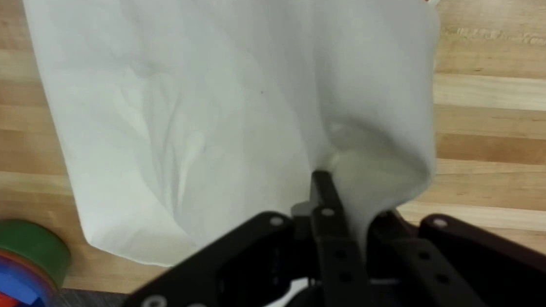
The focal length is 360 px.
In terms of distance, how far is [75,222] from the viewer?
1.327 feet

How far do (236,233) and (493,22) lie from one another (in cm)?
24.8

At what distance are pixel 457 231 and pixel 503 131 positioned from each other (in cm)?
23.2

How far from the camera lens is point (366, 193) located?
141mm

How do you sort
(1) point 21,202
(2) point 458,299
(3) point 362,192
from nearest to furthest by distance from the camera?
1. (2) point 458,299
2. (3) point 362,192
3. (1) point 21,202

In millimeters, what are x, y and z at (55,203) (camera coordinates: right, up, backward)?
(-238, -55, -389)

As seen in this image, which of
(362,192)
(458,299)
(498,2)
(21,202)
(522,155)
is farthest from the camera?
(21,202)

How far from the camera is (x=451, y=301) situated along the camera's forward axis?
3.04 inches

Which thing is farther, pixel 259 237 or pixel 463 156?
pixel 463 156

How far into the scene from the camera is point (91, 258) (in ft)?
1.447

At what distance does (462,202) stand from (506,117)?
0.094m

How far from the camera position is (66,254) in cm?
42.2

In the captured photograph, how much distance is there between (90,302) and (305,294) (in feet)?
8.431

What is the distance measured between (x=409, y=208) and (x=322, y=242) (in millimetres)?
285

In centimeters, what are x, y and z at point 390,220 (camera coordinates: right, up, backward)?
(4.0, -2.3, -12.3)

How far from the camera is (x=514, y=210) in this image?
34.8 cm

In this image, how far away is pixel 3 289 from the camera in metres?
0.367

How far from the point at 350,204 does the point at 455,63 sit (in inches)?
7.51

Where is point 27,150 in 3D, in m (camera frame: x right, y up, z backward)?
(-0.241, 0.003, -0.349)

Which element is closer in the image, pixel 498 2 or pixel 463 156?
pixel 498 2

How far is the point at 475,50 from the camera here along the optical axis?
0.265m

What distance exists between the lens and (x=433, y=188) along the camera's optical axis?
34.0cm

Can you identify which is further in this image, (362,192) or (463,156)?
(463,156)
